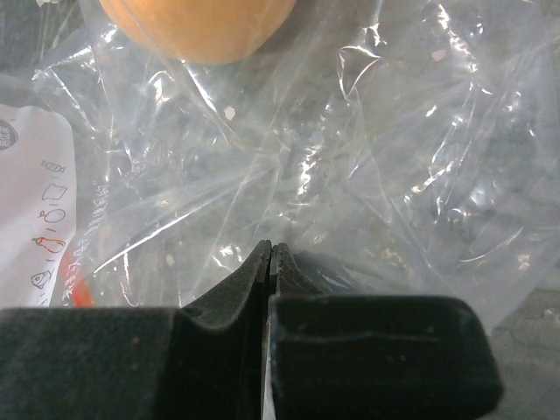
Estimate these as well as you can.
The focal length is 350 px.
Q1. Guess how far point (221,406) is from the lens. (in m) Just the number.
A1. 0.052

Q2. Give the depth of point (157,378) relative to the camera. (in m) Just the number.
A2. 0.030

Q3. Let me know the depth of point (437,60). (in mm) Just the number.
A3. 113

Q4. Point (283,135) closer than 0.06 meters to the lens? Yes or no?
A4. no

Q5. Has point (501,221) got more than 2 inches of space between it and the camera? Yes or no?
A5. yes

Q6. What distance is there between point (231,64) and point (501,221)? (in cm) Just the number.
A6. 13.6

